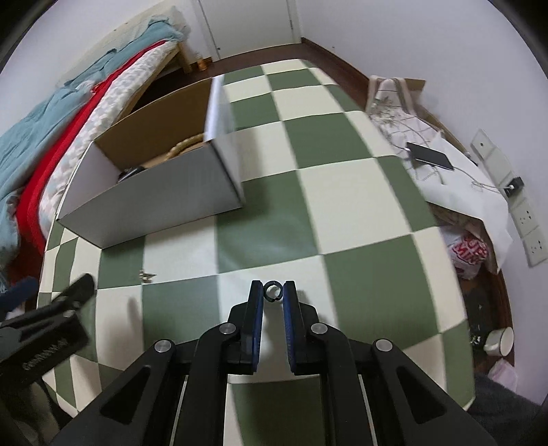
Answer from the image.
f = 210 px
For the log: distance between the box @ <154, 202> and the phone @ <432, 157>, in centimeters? 64.0cm
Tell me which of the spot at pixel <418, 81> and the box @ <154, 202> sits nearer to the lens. the box @ <154, 202>
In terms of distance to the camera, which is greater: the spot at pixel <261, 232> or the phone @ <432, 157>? the phone @ <432, 157>
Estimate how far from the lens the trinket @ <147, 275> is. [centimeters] 15.8cm
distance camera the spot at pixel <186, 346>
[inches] 2.6in
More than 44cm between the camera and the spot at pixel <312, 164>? nope
